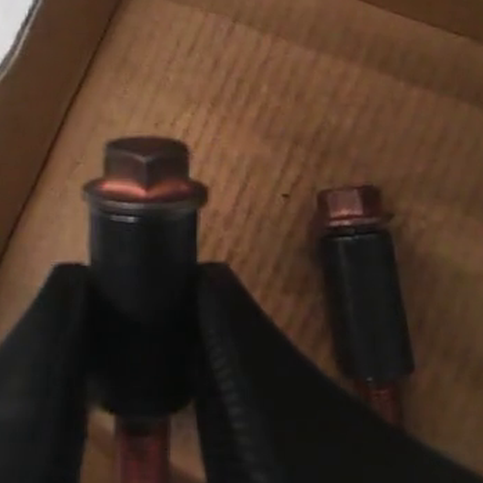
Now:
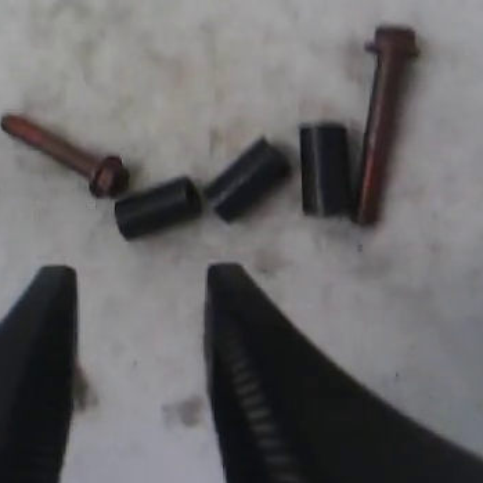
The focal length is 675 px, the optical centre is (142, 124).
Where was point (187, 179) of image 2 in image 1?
out of view
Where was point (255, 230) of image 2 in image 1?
out of view
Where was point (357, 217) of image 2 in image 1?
out of view
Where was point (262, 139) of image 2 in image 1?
out of view
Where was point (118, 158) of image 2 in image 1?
out of view
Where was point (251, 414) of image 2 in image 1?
on the gripper
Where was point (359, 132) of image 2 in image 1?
out of view
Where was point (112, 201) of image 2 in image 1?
out of view
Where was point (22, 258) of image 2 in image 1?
out of view
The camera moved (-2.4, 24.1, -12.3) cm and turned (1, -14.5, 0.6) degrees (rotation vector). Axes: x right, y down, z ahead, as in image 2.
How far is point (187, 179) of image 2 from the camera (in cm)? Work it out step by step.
Match in image 1: out of view, so can't triangulate
Depth ≈ 28.3 cm
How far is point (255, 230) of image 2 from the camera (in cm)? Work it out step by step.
Match in image 1: out of view, so can't triangulate
Depth ≈ 28.0 cm
